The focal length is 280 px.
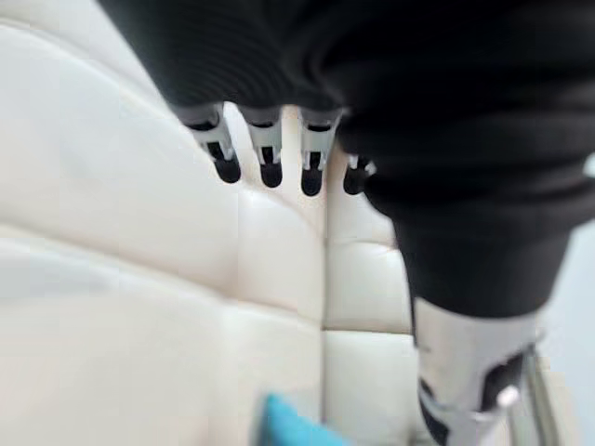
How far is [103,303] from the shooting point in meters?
0.21

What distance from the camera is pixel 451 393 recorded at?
106 mm

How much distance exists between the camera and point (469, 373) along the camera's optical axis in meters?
0.10

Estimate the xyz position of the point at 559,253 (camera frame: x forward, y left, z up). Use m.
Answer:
(0.059, -0.055, -0.005)

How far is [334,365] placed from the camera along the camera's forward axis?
0.52 m

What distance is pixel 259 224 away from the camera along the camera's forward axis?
0.41 meters

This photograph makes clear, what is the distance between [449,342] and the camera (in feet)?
0.29

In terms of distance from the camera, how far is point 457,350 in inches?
3.52

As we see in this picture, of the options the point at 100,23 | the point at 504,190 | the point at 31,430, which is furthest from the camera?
the point at 100,23

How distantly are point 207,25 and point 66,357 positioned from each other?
222 millimetres

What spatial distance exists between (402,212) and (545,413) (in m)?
0.64

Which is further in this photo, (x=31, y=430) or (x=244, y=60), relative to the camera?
(x=31, y=430)

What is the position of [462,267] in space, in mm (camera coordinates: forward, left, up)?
(68, -39, -9)

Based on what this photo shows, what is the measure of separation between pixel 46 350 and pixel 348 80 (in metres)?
0.23

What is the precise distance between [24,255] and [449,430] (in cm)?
25.3

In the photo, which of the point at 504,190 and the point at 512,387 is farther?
the point at 512,387

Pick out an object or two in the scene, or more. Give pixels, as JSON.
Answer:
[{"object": "cushion", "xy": [289, 430]}]

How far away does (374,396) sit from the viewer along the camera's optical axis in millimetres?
493
